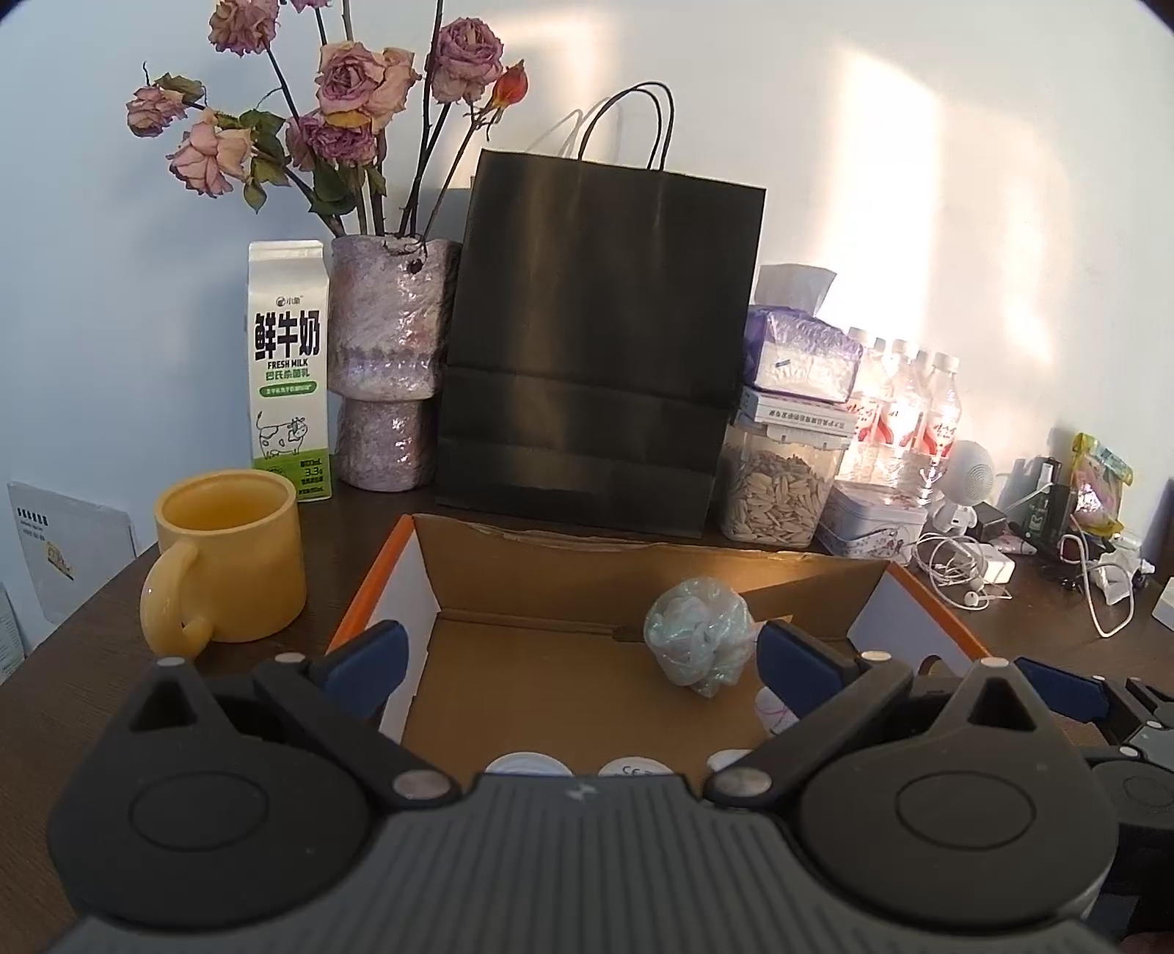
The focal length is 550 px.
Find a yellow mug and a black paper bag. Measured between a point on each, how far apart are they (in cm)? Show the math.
Yellow mug: at (226, 577), depth ≈ 25.4 cm
Black paper bag: at (588, 395), depth ≈ 47.5 cm
Difference in the image plane ≈ 24.0 cm
Depth difference = 47.5 − 25.4 = 22.1 cm
Distance = √(difference in the image plane² + depth difference²) = √(24.0² + 22.1²) = 32.6 cm
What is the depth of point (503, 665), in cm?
30.6
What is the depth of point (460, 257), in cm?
46.1
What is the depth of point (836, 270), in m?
0.531
